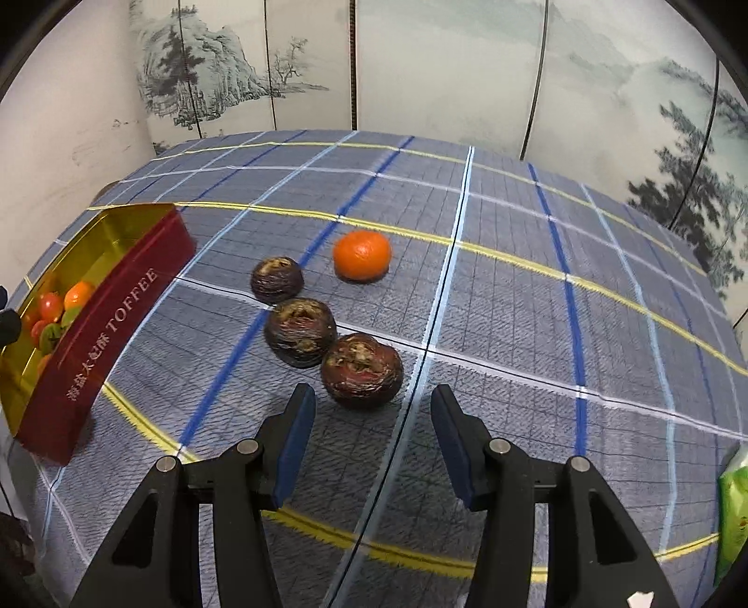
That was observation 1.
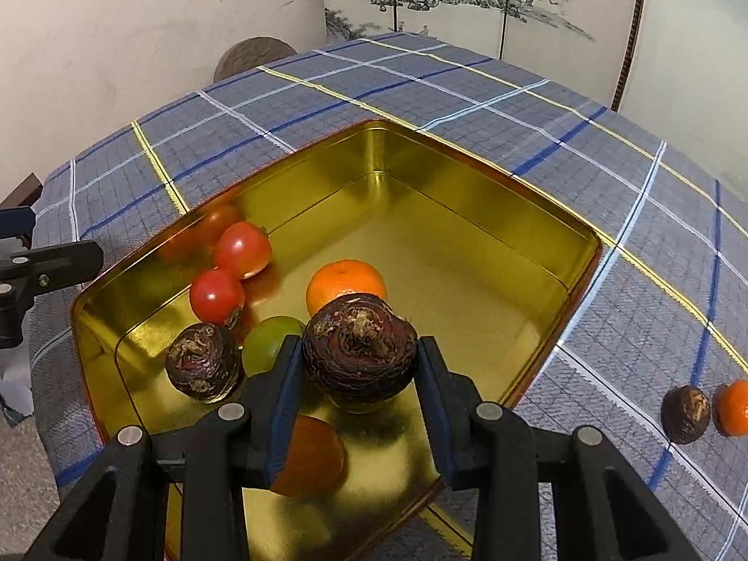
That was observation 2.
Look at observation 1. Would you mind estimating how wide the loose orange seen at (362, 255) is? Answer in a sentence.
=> It measures about 4 cm.
